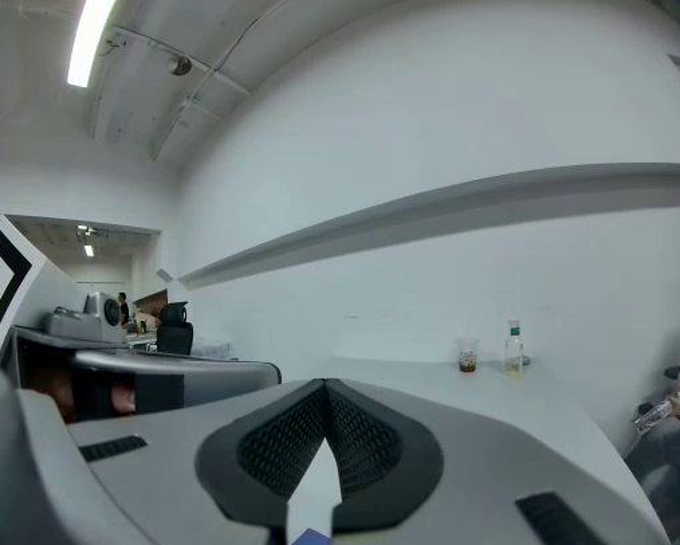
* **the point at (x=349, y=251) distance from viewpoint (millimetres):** 1075
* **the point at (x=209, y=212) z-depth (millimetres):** 1609
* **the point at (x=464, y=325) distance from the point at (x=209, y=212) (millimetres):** 2042
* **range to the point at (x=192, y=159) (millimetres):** 2027
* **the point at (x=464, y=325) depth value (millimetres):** 787
